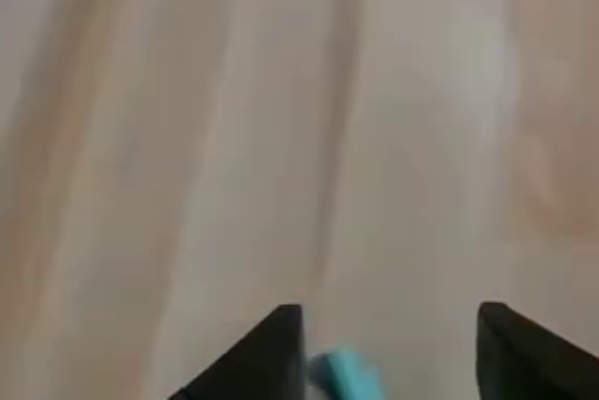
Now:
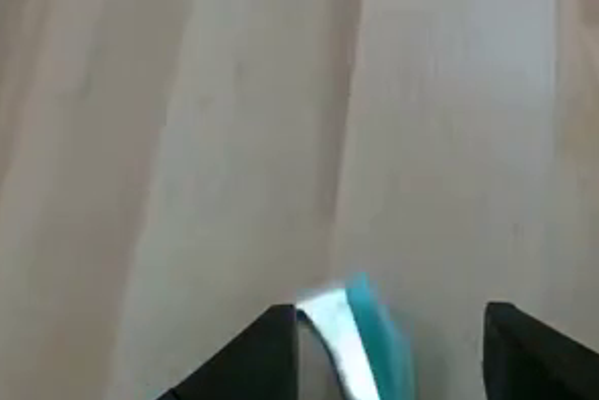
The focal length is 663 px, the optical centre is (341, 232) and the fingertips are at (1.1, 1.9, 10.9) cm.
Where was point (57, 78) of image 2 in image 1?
[102, 149]
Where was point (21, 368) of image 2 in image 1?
[71, 387]
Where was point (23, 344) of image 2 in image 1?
[73, 368]
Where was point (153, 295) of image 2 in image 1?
[180, 332]
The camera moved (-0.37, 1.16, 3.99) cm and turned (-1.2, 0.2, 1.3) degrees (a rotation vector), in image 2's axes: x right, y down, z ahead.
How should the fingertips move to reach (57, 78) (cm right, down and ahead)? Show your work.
Match in image 1: (102, 149)
Lens distortion: small
With the camera's turn undone = (102, 149) rotated by (1.2, -0.2, -1.3) degrees = (97, 140)
Shift in y = 140 − 78 = 62 px
Pixels from centre = 140 − 232 = -92 px
Depth = (focal length × move down − pixels from centre × move ahead) / shift = (663 × 1.16 − (-92) × 3.99) / 62 = (769.08 − (-367.08)) / 62 = 1136.16 / 62 = 18.3 cm
Right of the camera = (x − centre x) × depth / focal length = (57 − 341) × 18.3 / 663 = -7.8 cm
Down from the camera = (y − centre y) × depth / focal length = (78 − 232) × 18.3 / 663 = -4.3 cm
From the fingertips = (right, down, depth) − fingertips = (-7.8, -4.3, 18.3) − (1.1, 1.9, 10.9) = (-8.9, -6.2, 7.4) cm
Would the fingertips close on that exact spot? no
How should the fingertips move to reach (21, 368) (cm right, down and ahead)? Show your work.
Match in image 1: (71, 387)
Lens distortion: small
With the camera's turn undone = (71, 387) rotated by (1.2, -0.2, -1.3) degrees = (73, 379)
Shift in x = 73 − 21 = 52 px
Pixels from centre = 73 − 341 = -268 px
Depth = (focal length × move right − pixels from centre × move ahead) / shift = (663 × (-0.37) − (-268) × 3.99) / 52 = (-245.31 − (-1069.32)) / 52 = 824.01 / 52 = 15.8 cm
Right of the camera = (x − centre x) × depth / focal length = (21 − 341) × 15.8 / 663 = -7.6 cm
Down from the camera = (y − centre y) × depth / focal length = (368 − 232) × 15.8 / 663 = 3.2 cm
From the fingertips = (right, down, depth) − fingertips = (-7.6, 3.2, 15.8) − (1.1, 1.9, 10.9) = (-8.7, 1.3, 4.9) cm
Would the fingertips close on that exact spot? no
